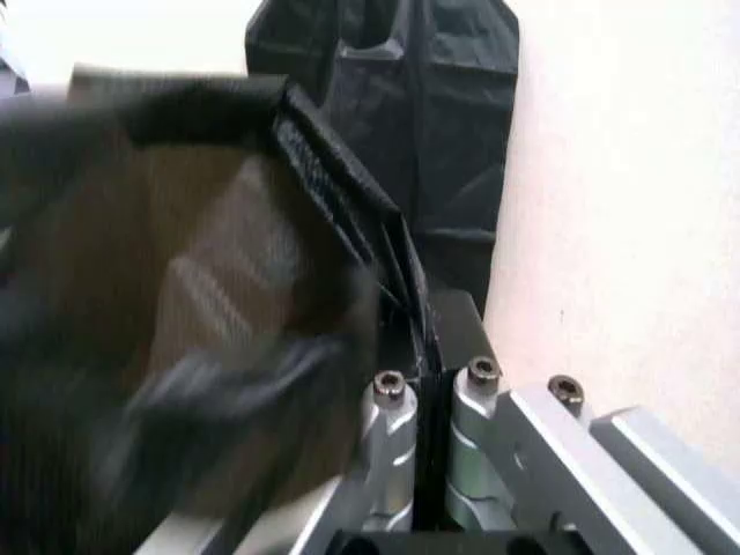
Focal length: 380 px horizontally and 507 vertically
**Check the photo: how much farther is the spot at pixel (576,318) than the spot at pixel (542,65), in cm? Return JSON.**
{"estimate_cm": 7.0}

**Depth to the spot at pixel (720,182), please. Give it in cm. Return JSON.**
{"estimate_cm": 35.7}

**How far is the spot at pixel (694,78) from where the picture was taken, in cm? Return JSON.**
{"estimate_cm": 33.8}

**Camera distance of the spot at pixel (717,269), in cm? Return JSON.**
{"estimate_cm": 38.1}

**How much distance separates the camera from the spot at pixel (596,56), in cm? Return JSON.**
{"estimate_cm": 35.4}

